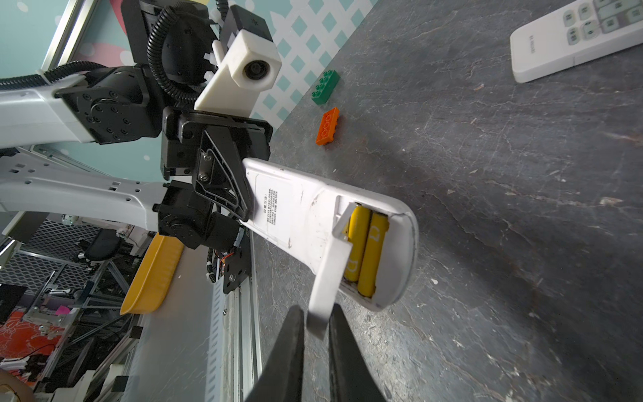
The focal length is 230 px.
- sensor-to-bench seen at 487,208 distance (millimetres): 178
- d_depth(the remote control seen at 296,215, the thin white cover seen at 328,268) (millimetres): 60
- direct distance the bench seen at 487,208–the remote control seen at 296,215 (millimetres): 152
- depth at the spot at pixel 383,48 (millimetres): 395
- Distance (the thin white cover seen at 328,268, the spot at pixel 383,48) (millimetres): 423
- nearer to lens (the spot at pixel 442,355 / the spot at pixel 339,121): spot at pixel 442,355
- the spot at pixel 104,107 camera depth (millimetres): 228
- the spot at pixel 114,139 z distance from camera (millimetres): 252
